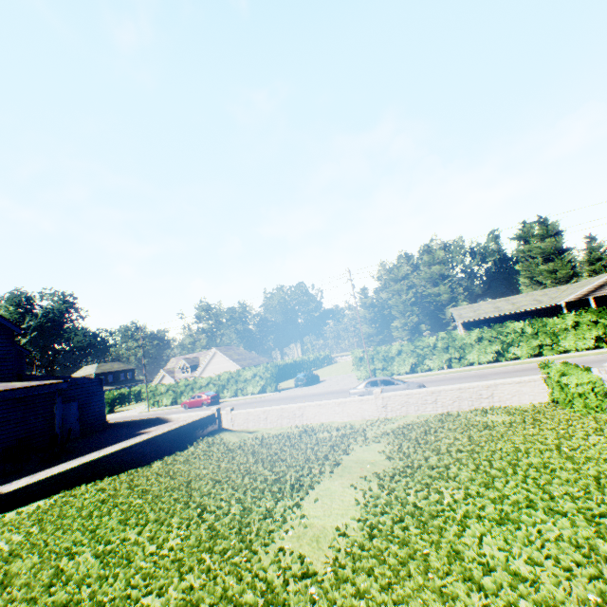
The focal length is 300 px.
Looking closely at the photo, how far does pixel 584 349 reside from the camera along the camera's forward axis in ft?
88.5

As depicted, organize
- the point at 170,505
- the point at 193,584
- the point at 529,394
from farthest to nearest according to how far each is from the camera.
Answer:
the point at 529,394, the point at 170,505, the point at 193,584

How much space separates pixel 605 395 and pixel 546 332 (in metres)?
20.5

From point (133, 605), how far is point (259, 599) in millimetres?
1679

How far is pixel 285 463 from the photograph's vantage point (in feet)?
30.1

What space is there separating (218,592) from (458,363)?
99.5 feet

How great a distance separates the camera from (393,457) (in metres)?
8.44

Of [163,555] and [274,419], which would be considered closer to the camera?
[163,555]

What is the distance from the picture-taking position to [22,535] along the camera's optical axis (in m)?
6.82

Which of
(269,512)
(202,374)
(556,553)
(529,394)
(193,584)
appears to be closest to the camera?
(556,553)

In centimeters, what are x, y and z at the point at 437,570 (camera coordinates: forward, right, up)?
(367, 162, -322)

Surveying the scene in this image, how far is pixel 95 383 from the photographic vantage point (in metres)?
21.5

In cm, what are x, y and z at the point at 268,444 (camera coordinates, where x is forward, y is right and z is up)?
(1344, -153, -624)

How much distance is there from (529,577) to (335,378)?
37633 mm

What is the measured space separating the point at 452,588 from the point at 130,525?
617 centimetres

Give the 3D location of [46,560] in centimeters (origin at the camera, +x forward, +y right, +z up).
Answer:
(548, -463, -463)

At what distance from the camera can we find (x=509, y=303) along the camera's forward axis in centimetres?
4166

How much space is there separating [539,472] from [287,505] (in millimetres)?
5028

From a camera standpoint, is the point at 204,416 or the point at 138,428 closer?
the point at 204,416

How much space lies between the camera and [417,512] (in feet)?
16.4

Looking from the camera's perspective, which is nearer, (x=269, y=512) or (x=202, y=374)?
(x=269, y=512)

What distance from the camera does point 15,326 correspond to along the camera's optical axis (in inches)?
698

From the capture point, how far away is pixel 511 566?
359 cm
